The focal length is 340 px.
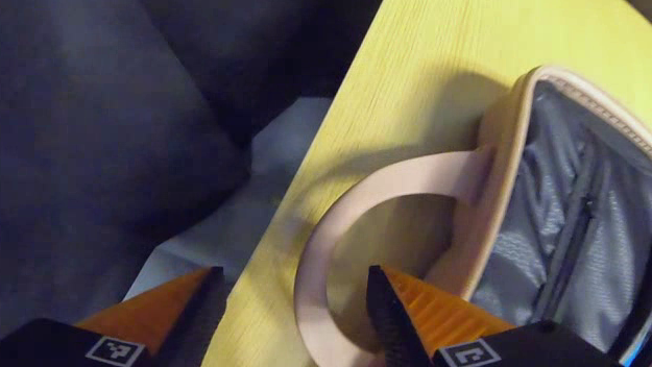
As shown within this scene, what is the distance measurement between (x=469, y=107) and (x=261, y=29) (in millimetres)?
280

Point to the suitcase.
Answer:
(510, 138)

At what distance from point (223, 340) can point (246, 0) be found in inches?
15.31

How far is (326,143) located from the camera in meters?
0.206

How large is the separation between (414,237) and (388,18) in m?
0.195

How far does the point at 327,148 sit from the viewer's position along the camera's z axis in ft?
0.676

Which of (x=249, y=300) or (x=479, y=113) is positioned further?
(x=479, y=113)

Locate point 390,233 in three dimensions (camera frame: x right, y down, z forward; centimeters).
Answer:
(3.9, 3.5, 19.8)

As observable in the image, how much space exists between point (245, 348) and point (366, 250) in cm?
9.9

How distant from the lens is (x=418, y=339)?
3.59 inches

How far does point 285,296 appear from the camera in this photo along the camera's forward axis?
0.599ft

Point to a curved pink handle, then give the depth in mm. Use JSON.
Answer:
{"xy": [324, 240], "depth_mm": 155}

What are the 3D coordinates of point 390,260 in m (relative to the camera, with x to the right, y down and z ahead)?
(0.039, 0.054, 0.195)

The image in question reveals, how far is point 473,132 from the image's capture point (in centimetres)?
22.7

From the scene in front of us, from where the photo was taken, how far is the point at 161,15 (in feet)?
0.956

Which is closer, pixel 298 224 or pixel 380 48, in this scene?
pixel 298 224

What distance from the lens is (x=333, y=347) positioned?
14.8 cm

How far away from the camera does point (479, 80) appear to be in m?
0.238
